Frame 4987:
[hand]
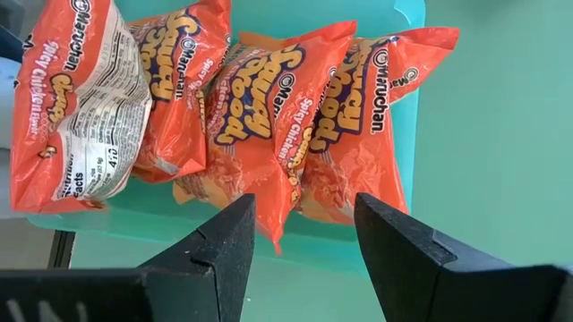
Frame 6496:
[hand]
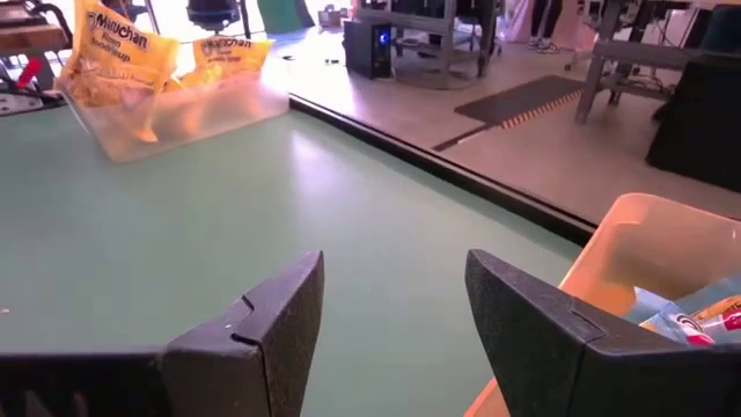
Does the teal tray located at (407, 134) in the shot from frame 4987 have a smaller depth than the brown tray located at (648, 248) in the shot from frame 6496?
yep
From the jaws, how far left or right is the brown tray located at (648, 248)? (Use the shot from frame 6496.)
0.165 meters to the right
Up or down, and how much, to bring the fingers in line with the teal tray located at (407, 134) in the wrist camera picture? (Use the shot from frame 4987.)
0.008 meters up
